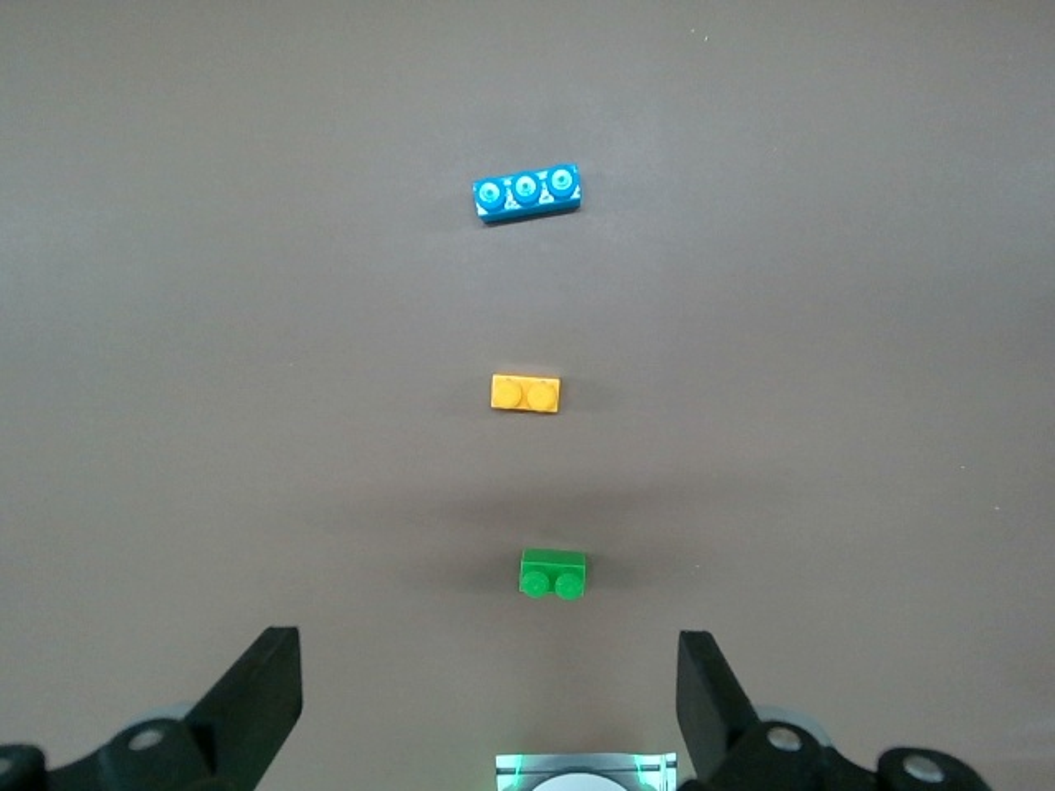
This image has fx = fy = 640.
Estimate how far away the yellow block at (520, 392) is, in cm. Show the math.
Real size ≈ 6.1 cm
Edges: (491, 391), (557, 395)
Size in the image = sqrt((557 - 491)^2 + (395 - 391)^2) = 66 px
Depth = focal length * real size / size in the image = 640 * 6.1 / 66 = 59.2 cm
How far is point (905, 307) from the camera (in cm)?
60.6
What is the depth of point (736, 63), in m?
0.579
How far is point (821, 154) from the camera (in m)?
0.589
